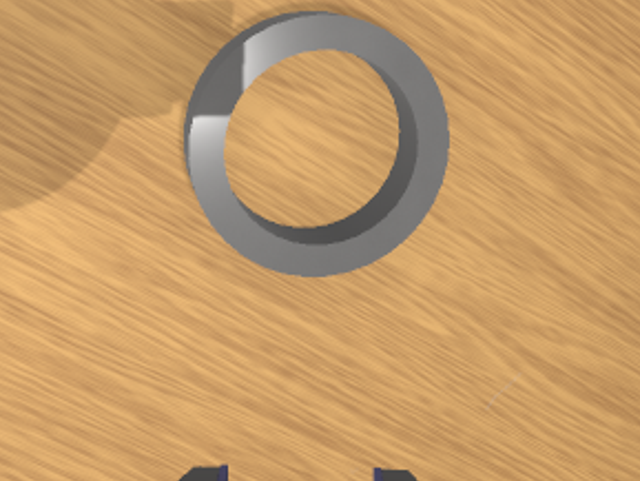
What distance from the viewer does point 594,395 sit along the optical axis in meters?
0.446

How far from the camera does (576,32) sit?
39.0 centimetres

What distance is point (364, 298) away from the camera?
404 mm

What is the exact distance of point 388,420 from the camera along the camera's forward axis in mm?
424

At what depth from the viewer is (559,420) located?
44.5 centimetres

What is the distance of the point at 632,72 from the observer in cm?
40.1
